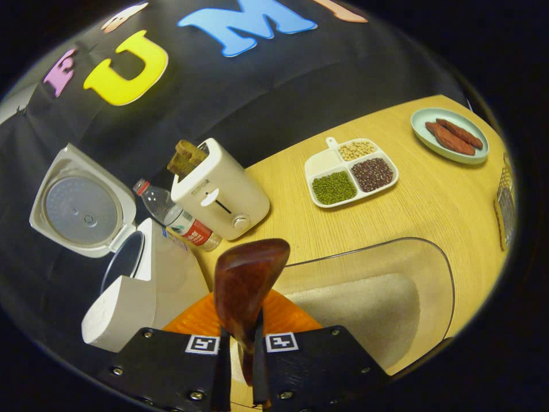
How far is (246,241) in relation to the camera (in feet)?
1.089

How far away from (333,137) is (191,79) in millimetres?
426

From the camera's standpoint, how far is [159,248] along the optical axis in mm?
215

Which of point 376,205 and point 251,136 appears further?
point 251,136

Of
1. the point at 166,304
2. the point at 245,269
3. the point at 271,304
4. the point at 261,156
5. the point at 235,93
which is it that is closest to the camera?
the point at 245,269

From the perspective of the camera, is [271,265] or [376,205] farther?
[376,205]

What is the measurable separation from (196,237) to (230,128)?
37.6 centimetres

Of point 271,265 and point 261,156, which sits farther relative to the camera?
point 261,156

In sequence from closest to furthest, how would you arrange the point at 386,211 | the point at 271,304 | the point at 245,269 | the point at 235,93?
the point at 245,269 < the point at 271,304 < the point at 386,211 < the point at 235,93

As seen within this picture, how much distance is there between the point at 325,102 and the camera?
1.472 ft

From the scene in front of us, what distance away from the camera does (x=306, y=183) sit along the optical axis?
35.7 cm

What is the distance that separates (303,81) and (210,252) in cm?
55.6

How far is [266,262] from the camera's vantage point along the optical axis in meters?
0.071

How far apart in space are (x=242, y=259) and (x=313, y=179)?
0.286 m

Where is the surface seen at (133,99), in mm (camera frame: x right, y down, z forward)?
(-407, -388, 348)

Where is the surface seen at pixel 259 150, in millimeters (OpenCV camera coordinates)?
(-41, -196, 554)

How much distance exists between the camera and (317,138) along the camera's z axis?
446mm

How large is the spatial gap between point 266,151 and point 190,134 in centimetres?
24.8

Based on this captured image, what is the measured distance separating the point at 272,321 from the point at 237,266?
0.053 meters

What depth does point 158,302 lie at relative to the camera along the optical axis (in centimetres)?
13.7

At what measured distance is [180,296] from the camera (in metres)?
0.177

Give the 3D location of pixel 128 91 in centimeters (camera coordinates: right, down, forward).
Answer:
(-42.0, -41.7, 32.2)

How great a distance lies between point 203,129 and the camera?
487mm
